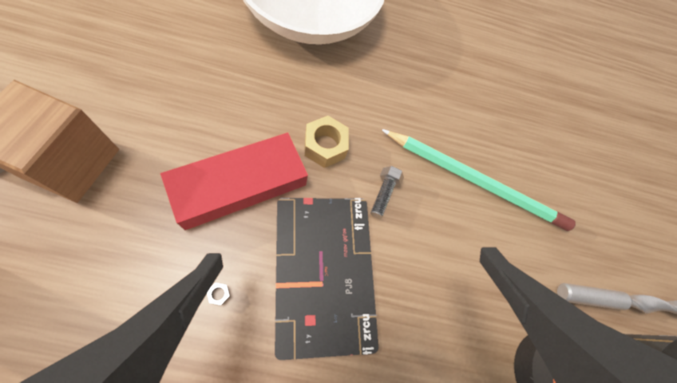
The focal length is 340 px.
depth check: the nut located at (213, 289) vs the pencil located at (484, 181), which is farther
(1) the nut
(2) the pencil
(2) the pencil
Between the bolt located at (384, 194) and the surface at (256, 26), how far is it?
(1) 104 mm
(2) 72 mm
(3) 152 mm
(3) 152 mm
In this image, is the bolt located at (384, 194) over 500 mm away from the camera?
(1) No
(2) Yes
(1) No
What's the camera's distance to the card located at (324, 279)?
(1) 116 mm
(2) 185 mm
(2) 185 mm
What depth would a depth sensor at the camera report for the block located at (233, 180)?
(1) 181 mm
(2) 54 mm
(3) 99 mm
(1) 181 mm
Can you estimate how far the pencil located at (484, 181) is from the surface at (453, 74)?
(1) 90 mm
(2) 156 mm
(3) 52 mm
(1) 90 mm
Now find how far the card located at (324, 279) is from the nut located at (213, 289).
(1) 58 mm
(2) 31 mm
(1) 58 mm
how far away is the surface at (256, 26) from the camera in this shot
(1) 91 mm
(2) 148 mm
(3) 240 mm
(3) 240 mm
